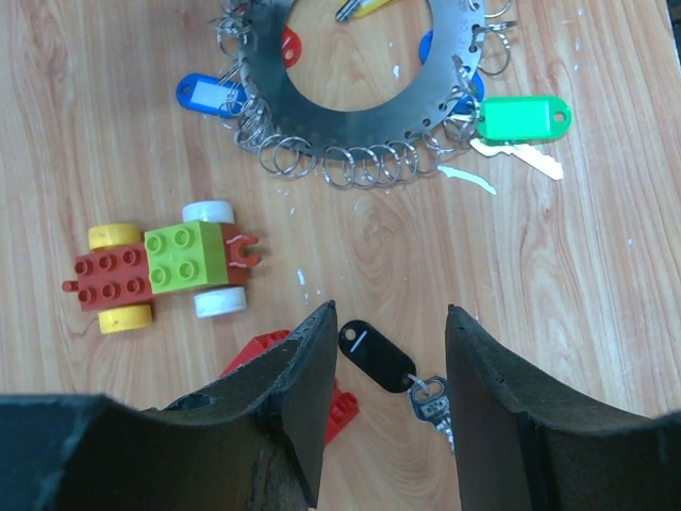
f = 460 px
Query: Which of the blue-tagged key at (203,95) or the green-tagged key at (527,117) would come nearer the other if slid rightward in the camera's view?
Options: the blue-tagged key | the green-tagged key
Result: the blue-tagged key
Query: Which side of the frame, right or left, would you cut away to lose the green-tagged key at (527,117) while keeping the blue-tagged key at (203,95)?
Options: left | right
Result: right
